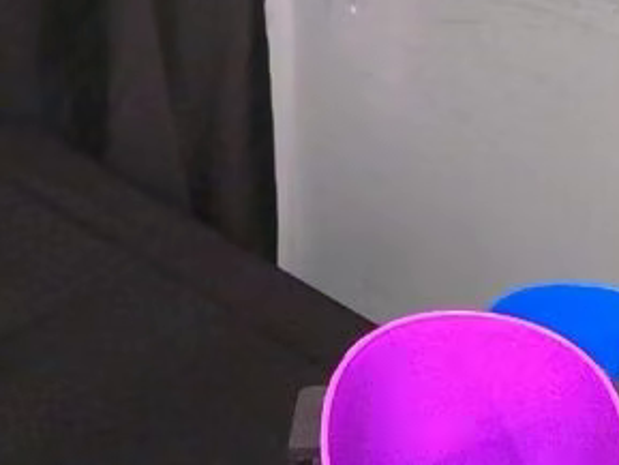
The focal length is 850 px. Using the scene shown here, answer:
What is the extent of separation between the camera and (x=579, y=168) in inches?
28.06

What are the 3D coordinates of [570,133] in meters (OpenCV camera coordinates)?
(0.225, -0.085, 0.705)

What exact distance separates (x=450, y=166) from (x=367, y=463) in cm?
68.2

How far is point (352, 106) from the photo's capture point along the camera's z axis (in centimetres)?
90.5

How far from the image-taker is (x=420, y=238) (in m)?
0.909

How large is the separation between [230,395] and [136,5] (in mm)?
507

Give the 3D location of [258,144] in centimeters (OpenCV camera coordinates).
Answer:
(-5.6, -9.9, 94.9)

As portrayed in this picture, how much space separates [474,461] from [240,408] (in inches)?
12.05

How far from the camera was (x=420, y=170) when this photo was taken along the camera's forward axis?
865 millimetres

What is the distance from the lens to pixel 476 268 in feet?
2.835

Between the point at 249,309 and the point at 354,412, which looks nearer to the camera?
the point at 354,412

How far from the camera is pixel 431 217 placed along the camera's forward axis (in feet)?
2.900

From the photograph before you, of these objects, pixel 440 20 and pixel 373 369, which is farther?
pixel 440 20

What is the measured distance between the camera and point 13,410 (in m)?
0.479

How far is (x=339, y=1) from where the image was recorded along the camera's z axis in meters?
0.854

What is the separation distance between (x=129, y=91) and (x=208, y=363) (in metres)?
0.470

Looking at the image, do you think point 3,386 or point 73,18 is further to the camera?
point 73,18
